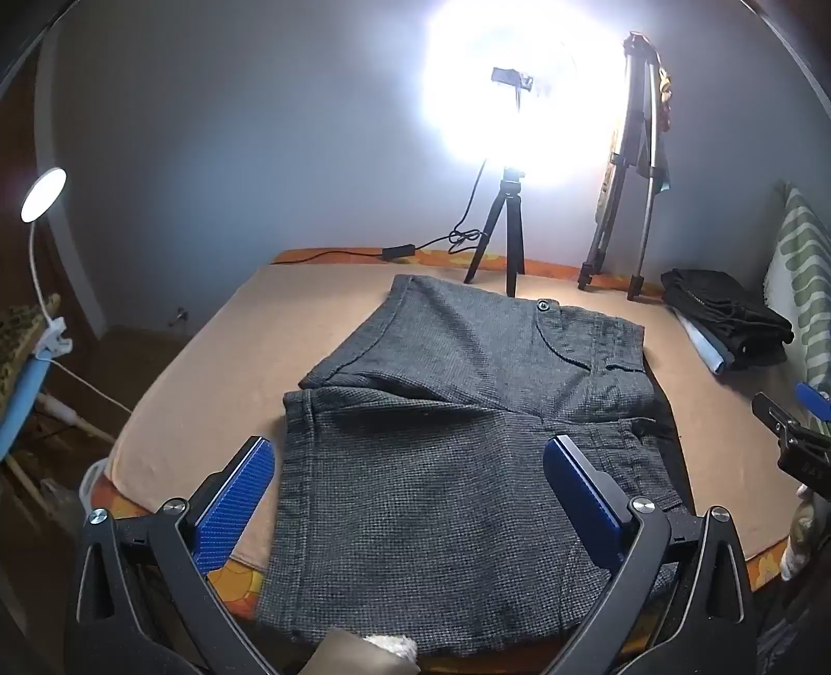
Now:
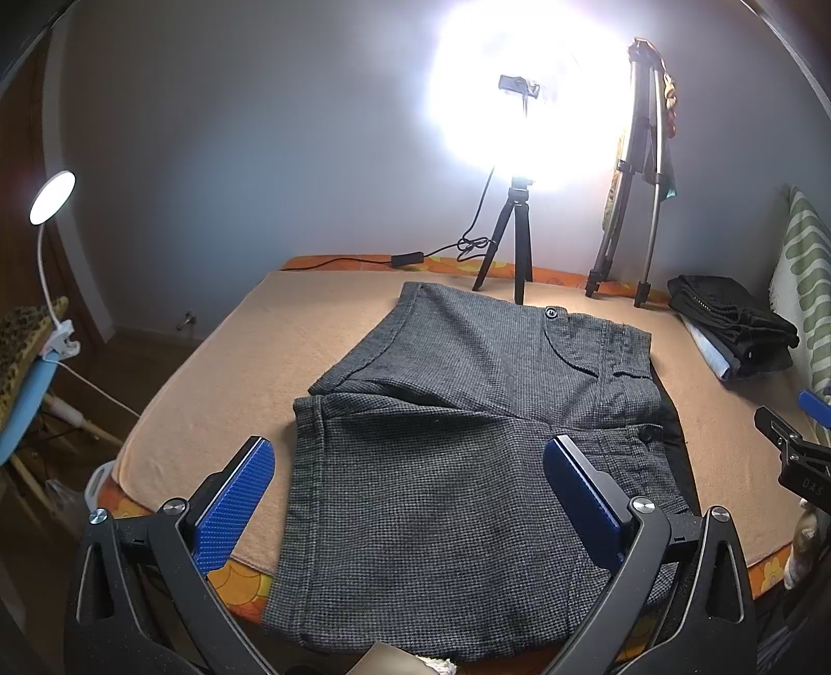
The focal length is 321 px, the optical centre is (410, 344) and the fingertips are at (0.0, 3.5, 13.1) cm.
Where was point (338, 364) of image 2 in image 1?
[328, 357]
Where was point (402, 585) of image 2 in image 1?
[393, 580]
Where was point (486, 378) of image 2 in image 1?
[476, 371]
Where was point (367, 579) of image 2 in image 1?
[358, 575]
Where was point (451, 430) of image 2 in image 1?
[441, 424]
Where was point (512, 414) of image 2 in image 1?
[503, 407]
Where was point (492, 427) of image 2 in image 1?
[483, 420]
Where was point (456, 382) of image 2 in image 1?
[445, 375]
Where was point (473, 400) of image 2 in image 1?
[463, 393]
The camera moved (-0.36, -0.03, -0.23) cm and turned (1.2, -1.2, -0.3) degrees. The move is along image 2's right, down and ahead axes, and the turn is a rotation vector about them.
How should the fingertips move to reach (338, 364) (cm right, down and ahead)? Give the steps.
In image 1: (328, 357)
Lens distortion: small
Corrected for the turn = (328, 357) rotated by (-1.2, 1.2, 0.3) degrees = (335, 363)
Parallax in x = 335 - 338 = -3 px, too small to triangulate
Estimated depth ~ 35.8 cm
Right of the camera ~ -8.2 cm
Down from the camera ~ 2.2 cm
From the fingertips = (right, down, depth) - fingertips = (-8.2, 2.2, 35.8) - (0.0, 3.5, 13.1) = (-8.2, -1.3, 22.7) cm
Between the fingers? no
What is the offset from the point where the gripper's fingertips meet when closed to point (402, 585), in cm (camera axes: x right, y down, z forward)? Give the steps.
In image 1: (393, 580)
Lens distortion: too large to triangulate
Estimated depth ~ 18.2 cm
Right of the camera ~ -0.6 cm
Down from the camera ~ 17.2 cm
From the fingertips = (right, down, depth) - fingertips = (-0.6, 17.2, 18.2) - (0.0, 3.5, 13.1) = (-0.6, 13.7, 5.1) cm
Between the fingers? no
